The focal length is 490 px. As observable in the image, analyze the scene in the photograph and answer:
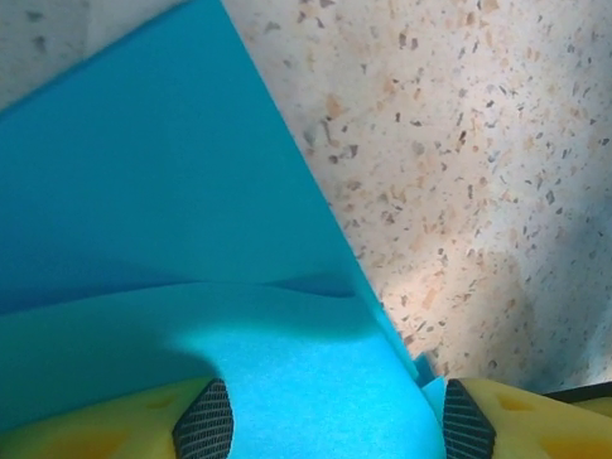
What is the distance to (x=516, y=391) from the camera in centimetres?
7.9

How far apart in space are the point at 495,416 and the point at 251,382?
1.71 inches

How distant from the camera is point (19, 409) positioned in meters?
0.072

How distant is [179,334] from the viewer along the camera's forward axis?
81 mm

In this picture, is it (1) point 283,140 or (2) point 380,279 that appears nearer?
(1) point 283,140

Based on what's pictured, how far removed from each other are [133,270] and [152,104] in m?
0.025

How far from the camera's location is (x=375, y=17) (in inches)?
3.43

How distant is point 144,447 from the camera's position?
6.4 cm

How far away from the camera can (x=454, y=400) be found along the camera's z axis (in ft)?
0.281

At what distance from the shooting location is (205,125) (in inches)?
2.92

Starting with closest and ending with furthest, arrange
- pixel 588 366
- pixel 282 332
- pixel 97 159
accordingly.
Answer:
pixel 97 159 < pixel 282 332 < pixel 588 366

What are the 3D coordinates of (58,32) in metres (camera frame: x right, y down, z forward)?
(-0.032, -0.025, 0.063)

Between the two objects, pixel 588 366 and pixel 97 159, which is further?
pixel 588 366

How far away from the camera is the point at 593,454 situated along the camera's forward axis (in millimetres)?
64

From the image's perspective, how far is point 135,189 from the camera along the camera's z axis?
71mm

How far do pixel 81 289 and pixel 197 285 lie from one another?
0.056 feet

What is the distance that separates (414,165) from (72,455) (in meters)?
0.079

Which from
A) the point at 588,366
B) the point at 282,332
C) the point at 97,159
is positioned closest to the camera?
the point at 97,159

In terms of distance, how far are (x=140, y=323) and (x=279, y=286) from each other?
0.025m

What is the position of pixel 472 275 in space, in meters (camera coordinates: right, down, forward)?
(0.043, 0.012, 0.126)

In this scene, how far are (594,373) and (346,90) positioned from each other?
6.71 inches

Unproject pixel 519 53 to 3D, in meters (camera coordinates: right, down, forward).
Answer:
(0.049, -0.041, 0.110)
